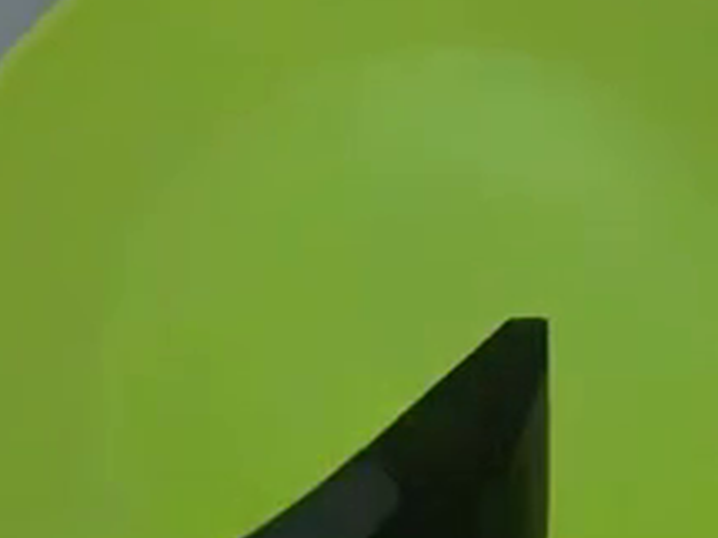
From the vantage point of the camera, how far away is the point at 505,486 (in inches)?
2.89

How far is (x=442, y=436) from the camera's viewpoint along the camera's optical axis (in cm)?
7.9

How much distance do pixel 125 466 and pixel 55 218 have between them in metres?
0.057

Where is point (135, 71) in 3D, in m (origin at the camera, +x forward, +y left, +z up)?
(0.253, 0.049, 0.045)

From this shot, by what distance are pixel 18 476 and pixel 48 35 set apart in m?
0.096

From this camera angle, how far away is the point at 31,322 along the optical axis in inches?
10.01

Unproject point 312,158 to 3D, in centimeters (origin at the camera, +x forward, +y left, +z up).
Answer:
(25.9, 1.0, 2.6)

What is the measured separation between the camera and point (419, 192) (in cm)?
25.7

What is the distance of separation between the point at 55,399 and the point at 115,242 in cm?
3.6

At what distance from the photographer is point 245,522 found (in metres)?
0.251

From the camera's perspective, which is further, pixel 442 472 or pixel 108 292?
pixel 108 292

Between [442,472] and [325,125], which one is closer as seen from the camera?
[442,472]

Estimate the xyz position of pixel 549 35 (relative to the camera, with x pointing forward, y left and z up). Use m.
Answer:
(0.253, -0.046, 0.056)

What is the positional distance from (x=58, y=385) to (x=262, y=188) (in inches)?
2.42

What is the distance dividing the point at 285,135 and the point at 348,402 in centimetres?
6.4

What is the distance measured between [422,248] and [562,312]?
3.6 cm

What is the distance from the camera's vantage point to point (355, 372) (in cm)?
25.4

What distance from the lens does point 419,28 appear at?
0.841ft

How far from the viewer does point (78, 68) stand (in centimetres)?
25.1

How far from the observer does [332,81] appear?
0.847ft
